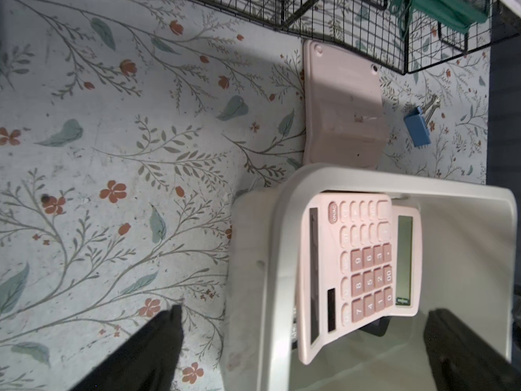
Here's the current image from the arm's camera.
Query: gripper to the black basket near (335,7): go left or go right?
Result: right
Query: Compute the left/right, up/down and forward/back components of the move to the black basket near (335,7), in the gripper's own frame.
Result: 1.8 inches to the right, 4.5 inches up, 12.5 inches forward
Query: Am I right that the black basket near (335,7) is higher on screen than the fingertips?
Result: yes
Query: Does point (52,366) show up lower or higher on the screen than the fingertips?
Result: lower
